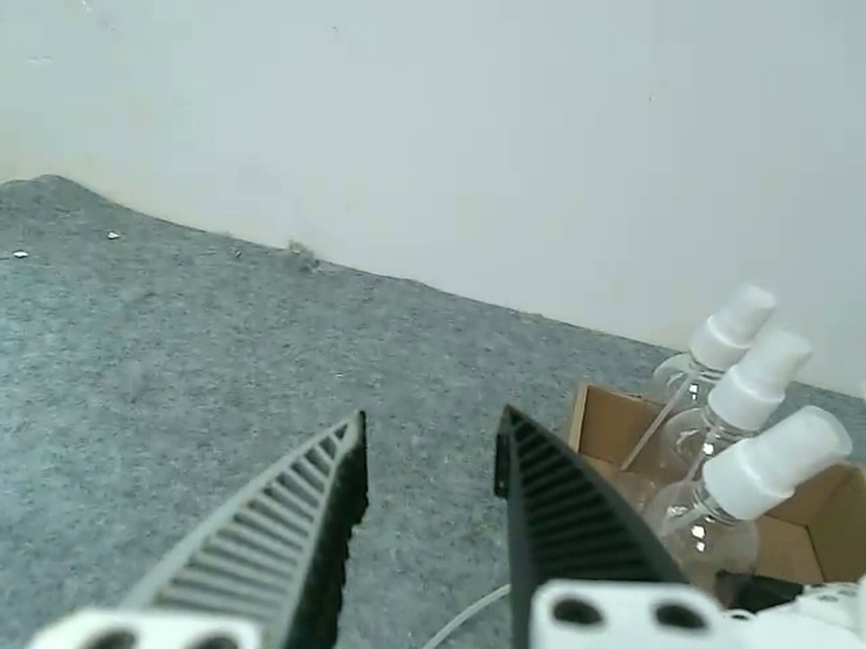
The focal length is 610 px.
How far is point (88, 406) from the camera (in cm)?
32.1
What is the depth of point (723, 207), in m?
0.449
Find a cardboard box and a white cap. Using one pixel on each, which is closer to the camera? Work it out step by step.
Cardboard box: at (813, 534), depth ≈ 32.3 cm
White cap: at (747, 395), depth ≈ 22.0 cm
Depths: 22.0 < 32.3
Answer: white cap
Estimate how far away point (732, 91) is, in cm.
40.4
